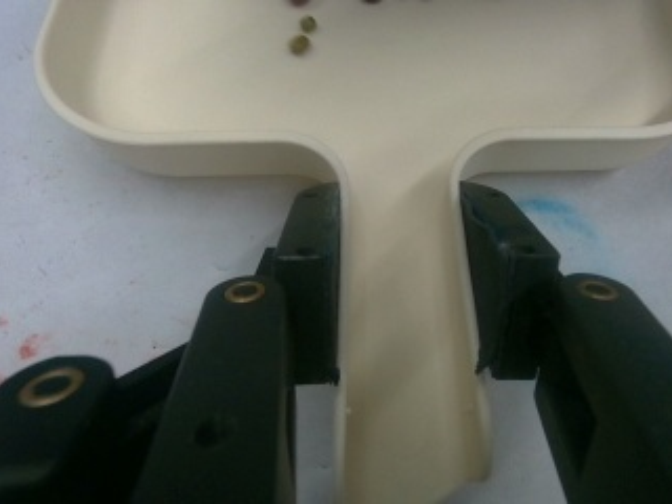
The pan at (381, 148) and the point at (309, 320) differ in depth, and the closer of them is the point at (309, 320).
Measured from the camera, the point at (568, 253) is 117mm away.
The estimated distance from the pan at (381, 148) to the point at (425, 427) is 67mm.
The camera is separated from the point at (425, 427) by 91mm.
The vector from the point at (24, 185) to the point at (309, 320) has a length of 110mm.
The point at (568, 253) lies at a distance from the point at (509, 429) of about 49mm.
